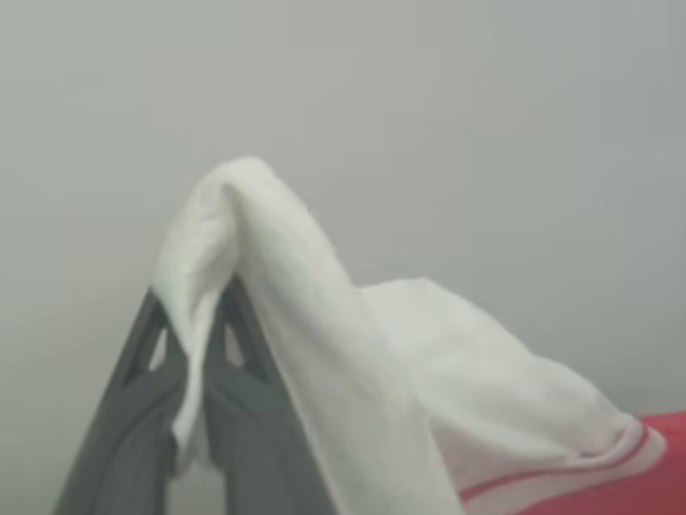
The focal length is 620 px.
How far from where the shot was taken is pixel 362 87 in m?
0.509

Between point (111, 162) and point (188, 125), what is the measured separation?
66 millimetres

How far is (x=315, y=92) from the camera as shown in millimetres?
495

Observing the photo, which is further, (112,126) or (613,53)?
(613,53)

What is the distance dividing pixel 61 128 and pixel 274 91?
0.165 meters

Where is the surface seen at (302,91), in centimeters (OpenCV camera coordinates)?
(-3.3, -13.1, 49.0)

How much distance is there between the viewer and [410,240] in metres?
0.589

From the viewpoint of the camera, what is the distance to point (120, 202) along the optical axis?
0.467 m

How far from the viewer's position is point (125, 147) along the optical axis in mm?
451

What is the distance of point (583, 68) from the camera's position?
588mm

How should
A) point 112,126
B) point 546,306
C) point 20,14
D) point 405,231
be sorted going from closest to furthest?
point 20,14
point 112,126
point 405,231
point 546,306

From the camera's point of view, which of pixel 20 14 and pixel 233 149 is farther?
pixel 233 149

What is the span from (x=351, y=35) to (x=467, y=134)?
0.143 metres

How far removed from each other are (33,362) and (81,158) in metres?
0.185

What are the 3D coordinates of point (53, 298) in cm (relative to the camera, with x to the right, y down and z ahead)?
(-23.5, 3.4, 47.7)

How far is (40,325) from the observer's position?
48.1 centimetres

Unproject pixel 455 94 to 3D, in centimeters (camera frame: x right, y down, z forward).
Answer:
(9.3, -13.8, 54.6)

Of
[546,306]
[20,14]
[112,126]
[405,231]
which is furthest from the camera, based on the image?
[546,306]

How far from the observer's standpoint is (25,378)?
1.624 feet

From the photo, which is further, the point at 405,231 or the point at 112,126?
the point at 405,231

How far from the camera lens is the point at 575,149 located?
2.038ft

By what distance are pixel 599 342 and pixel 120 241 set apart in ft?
1.764

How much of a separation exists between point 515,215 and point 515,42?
0.525ft
